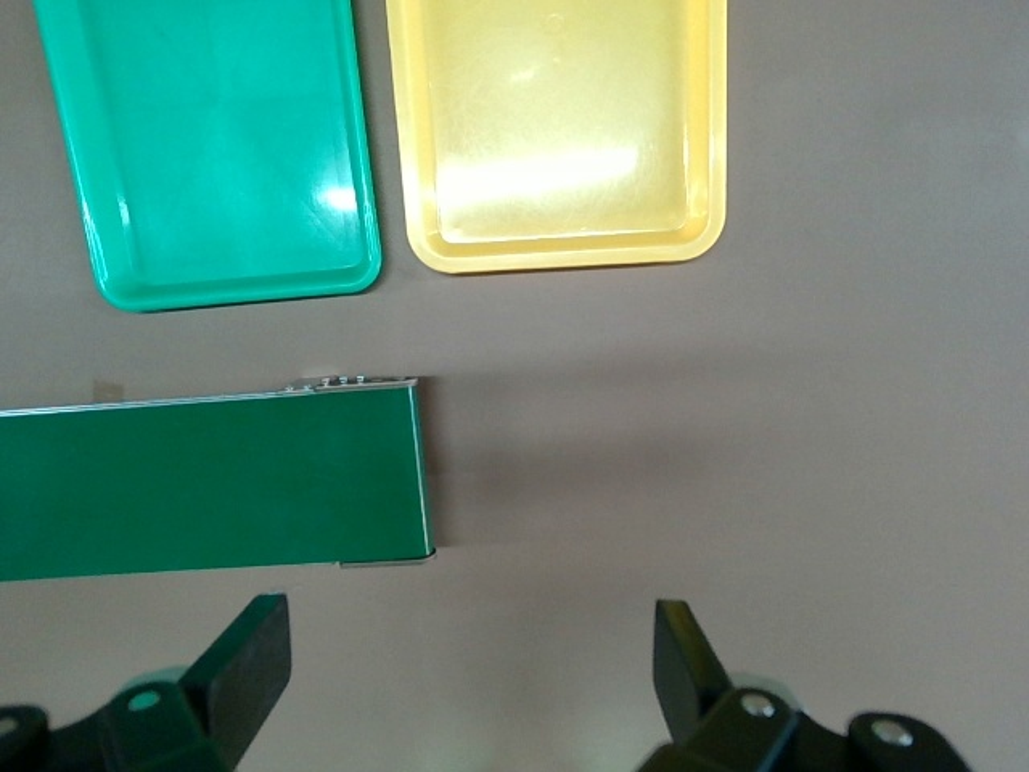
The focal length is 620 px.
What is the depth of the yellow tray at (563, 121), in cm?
50.7
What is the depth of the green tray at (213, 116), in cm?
52.8
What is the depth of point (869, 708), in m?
0.630
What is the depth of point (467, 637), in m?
0.624
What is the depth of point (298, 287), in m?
0.536
